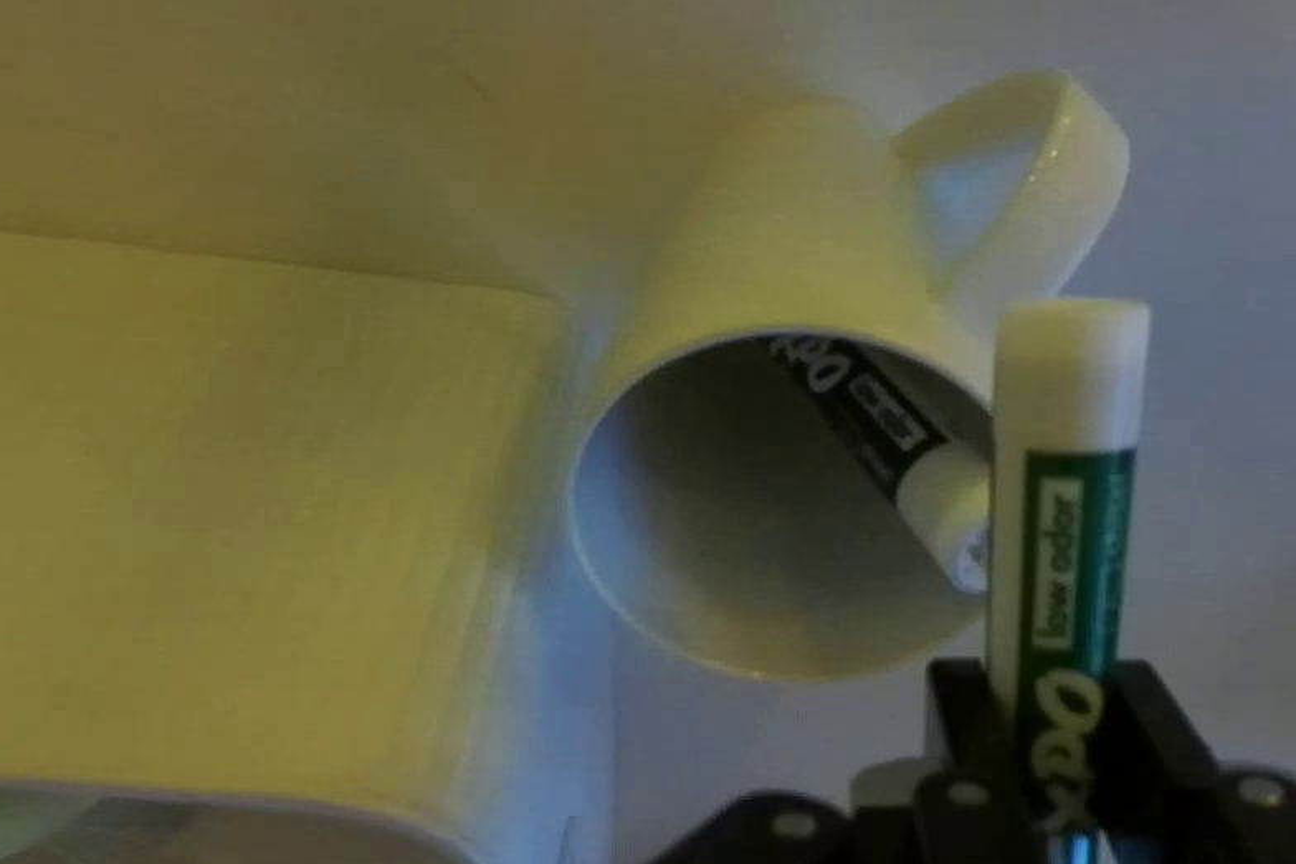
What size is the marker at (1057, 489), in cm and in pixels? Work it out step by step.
Actual size ≈ 6.4 cm
Endpoints: (1029, 792), (1076, 299)
Apparent size = √((1076 − 1029)² + (792 − 299)²) = 495 px
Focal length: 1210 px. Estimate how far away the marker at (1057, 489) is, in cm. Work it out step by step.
Distance from the camera = focal length × actual size ÷ apparent size = 1210 × 6.4 ÷ 495 = 15.6 cm
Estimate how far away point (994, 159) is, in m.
0.233
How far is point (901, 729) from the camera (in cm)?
41.9
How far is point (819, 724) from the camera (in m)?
0.419
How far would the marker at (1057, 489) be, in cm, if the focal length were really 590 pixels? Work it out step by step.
Distance from the camera = focal length × actual size ÷ apparent size = 590 × 6.4 ÷ 495 = 7.6 cm
